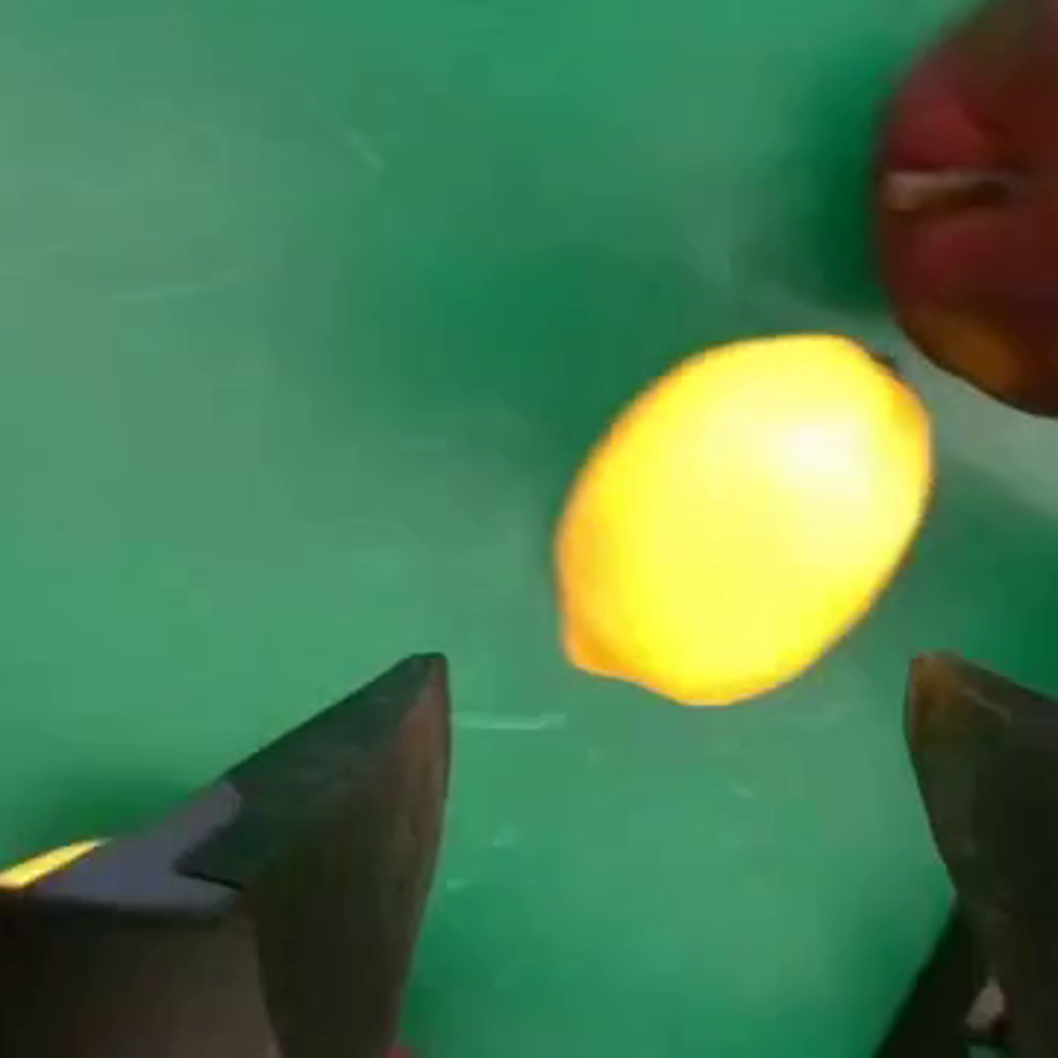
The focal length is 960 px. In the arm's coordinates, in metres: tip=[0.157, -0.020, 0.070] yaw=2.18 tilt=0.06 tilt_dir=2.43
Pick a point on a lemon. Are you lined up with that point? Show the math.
Lemon: at (747, 501)
Spot straight below the gripper: (663, 580)
Offset right in the image ≈ 0.012 m
Offset up in the image ≈ 0.012 m
Image right, in the arm's axes = (cos(yaw), sin(yaw)) = (cos(2.18), sin(2.18)) = (-0.572, 0.820)
Image up, in the arm's axes = (-sin(yaw), cos(yaw)) = (-0.820, -0.572)
Move = offset right · image right + offset up · image up = 0.012 · (-0.572, 0.820) + 0.012 · (-0.820, -0.572) = (-0.017, 0.003) m
New position = tip + move = (0.157, -0.020) + (-0.017, 0.003) = (0.140, -0.017) m
Length of the move = √((-0.017)² + 0.003²) = 0.017 m
Lined up (within 0.02 m)? 0.017 < 0.02, so yes
